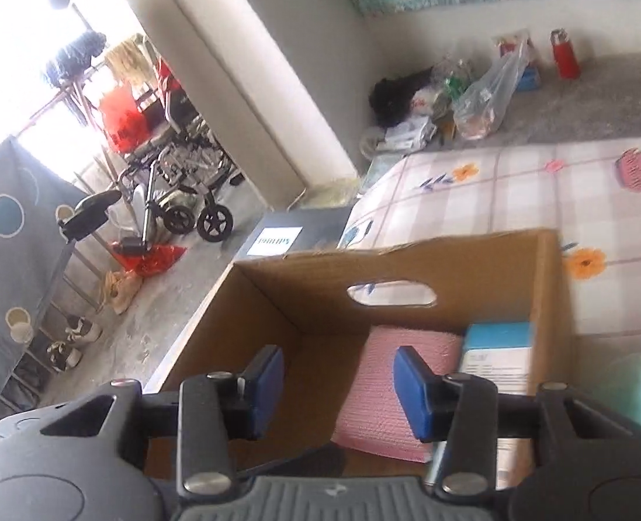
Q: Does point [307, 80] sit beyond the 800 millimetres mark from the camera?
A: Yes
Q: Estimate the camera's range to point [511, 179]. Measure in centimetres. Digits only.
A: 48.1
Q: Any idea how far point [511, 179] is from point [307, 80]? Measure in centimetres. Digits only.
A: 114.5
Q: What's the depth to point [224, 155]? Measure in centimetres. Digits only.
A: 189.0
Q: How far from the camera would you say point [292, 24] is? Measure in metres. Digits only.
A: 1.399
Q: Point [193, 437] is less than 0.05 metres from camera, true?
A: No
